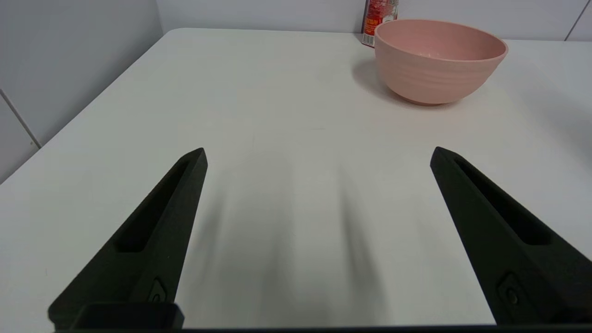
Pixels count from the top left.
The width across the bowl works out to 5 inches.
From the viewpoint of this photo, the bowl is 12 inches away.
